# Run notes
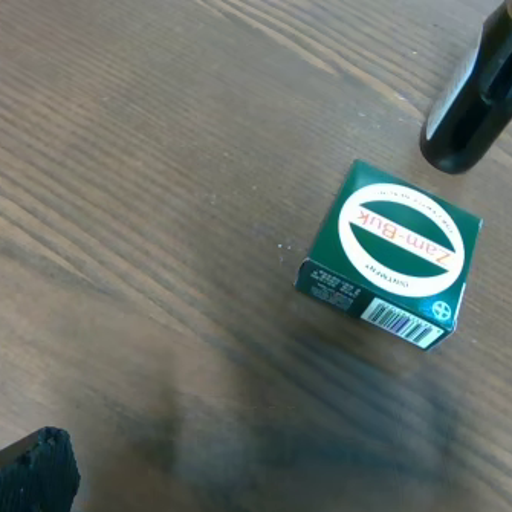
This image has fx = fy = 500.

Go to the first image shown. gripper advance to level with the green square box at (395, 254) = 11.5 cm
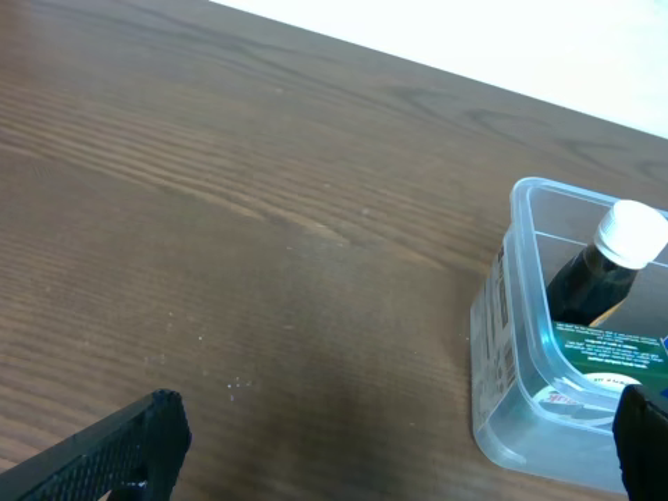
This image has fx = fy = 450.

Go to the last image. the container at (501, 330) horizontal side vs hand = right
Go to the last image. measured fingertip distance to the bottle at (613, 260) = 16.6 cm
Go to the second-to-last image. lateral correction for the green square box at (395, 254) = 4.0 cm right
